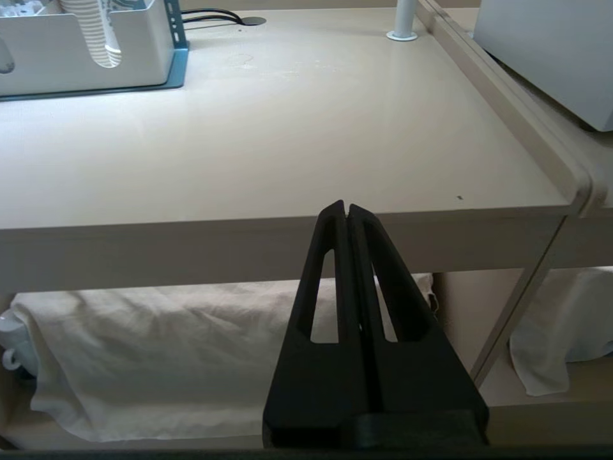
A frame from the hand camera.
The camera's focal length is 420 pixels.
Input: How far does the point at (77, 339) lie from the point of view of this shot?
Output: 69.8 centimeters.
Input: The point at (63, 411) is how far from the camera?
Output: 72.2 centimeters.
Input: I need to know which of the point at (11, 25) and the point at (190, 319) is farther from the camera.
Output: The point at (190, 319).
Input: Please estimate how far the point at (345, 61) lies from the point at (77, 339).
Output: 63.2 centimeters.
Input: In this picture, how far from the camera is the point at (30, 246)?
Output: 40.2 centimeters.
